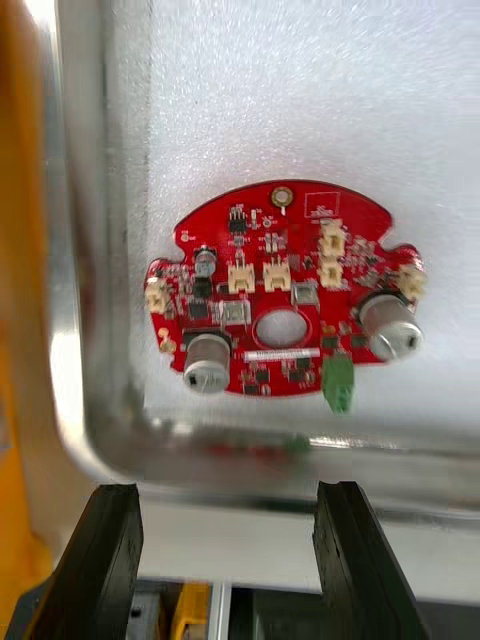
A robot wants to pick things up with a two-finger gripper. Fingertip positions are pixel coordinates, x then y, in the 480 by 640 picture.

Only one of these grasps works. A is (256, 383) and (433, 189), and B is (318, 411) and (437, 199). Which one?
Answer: B

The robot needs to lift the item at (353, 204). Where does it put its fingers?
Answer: [[321, 400], [350, 160]]

